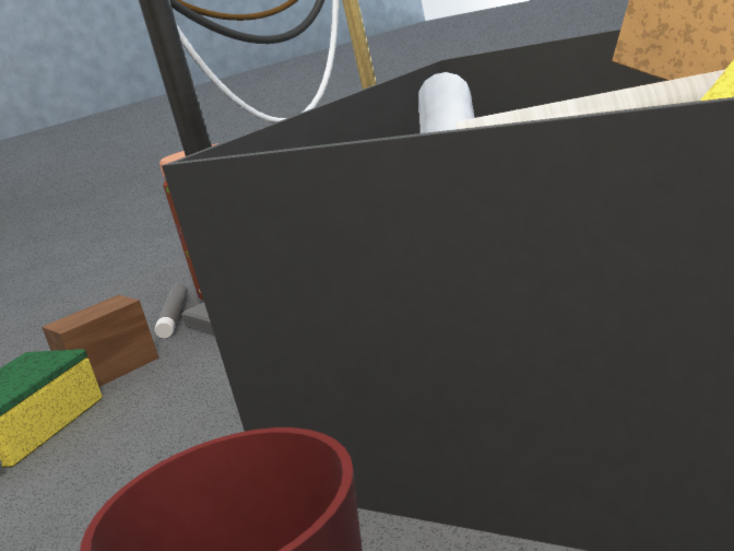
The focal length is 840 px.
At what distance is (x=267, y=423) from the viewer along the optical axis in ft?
1.323

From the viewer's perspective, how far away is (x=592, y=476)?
1.018 ft

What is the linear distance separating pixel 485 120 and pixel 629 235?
126 millimetres

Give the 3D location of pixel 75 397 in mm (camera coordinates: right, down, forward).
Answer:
(-195, 82, 568)

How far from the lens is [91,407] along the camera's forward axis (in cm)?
58.2

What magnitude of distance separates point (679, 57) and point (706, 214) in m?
0.167

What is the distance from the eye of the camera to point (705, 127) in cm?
24.1

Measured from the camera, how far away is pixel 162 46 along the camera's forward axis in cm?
60.0

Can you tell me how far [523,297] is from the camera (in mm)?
297

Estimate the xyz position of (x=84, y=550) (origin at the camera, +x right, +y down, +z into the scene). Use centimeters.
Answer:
(-7.9, 7.7, 23.8)

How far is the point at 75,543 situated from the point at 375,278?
0.711ft

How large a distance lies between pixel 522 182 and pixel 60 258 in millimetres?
902

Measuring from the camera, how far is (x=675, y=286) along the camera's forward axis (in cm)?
26.4

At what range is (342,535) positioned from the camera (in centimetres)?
23.1

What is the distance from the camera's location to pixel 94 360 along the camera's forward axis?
0.611m

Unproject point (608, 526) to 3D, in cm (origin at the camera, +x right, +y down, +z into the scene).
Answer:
(9.2, 9.5, 31.5)
